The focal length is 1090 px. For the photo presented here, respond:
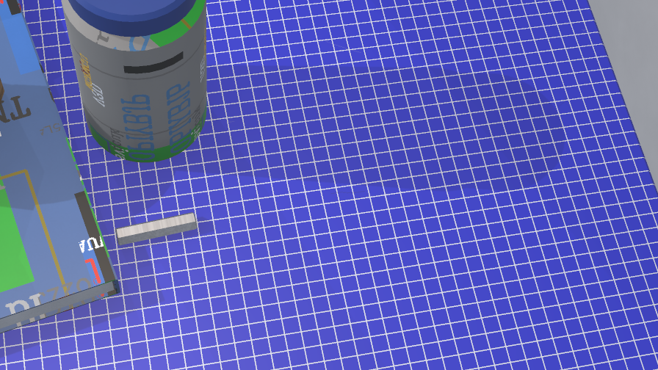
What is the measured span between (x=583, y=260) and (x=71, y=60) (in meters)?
0.288

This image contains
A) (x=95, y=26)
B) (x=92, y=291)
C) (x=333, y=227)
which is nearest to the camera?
(x=95, y=26)

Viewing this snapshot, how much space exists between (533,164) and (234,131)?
0.159 m

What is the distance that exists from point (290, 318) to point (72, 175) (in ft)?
0.416

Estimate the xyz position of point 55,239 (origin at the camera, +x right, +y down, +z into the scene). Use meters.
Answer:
(-0.129, 0.026, 0.515)

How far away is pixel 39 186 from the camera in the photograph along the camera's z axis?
0.527 m

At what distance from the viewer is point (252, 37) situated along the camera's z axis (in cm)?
59.8

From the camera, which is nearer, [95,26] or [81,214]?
[95,26]

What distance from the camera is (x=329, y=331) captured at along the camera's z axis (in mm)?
529

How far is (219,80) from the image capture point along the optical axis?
0.584 meters

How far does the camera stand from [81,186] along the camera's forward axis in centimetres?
52.9

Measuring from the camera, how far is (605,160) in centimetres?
58.6

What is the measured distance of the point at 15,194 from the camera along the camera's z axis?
52.4 cm

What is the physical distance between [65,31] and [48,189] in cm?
10.5

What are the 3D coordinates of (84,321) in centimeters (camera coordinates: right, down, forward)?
(-11.6, 6.5, 51.9)

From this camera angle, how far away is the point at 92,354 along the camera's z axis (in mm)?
513

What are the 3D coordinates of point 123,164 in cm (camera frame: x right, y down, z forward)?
(-10.5, -1.1, 55.7)

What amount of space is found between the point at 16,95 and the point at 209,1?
0.401ft

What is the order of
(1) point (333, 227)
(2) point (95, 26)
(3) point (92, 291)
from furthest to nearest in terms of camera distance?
1. (1) point (333, 227)
2. (3) point (92, 291)
3. (2) point (95, 26)

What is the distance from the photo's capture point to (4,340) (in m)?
0.511

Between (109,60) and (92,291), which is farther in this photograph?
(92,291)

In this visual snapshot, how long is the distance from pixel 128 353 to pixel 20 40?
0.567 ft
